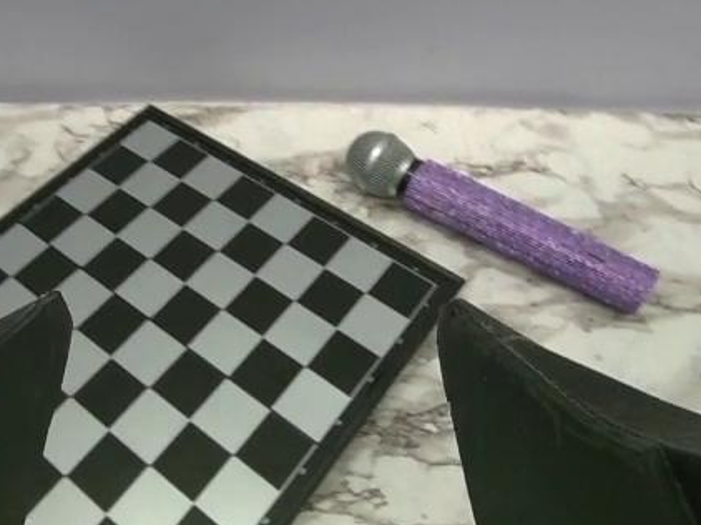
**Question:** Could you work out the distance between the chessboard near <208, 240> and the purple microphone near <505, 225>?
A) 4.7 cm
B) 21.9 cm
C) 10.1 cm
**Answer:** B

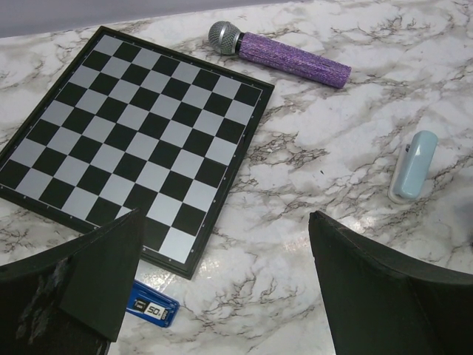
**Question:** Could you work out the distance between the pale light-blue flat bar near <414, 166> and the black-and-white chessboard near <134, 141>?
A) 56.9 cm
B) 39.5 cm
C) 81.9 cm
D) 27.4 cm
**Answer:** B

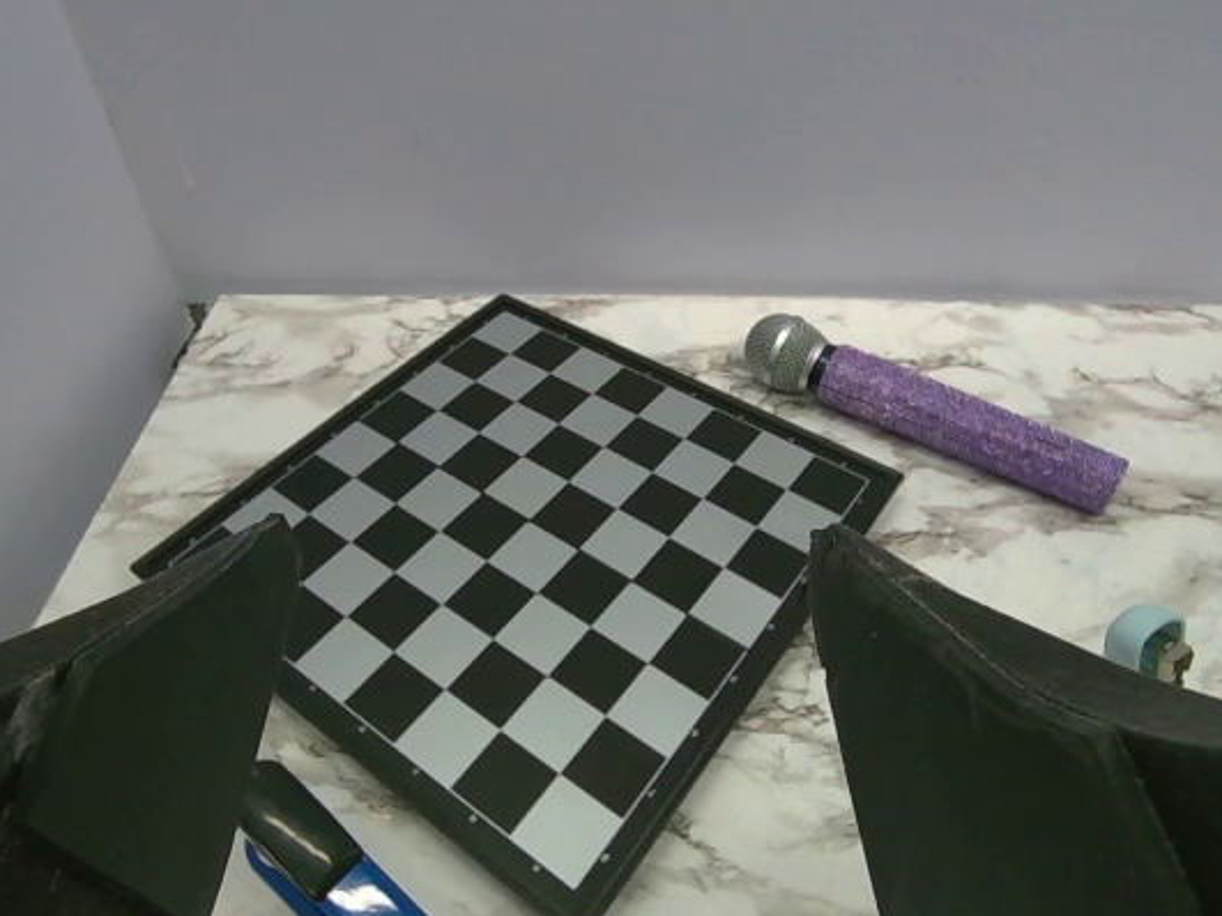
**Question:** Could you work out the distance between the chessboard near <539, 562> and the dark blue stapler near <341, 891>?
A) 19.3 cm
B) 37.6 cm
C) 9.9 cm
D) 5.1 cm
**Answer:** A

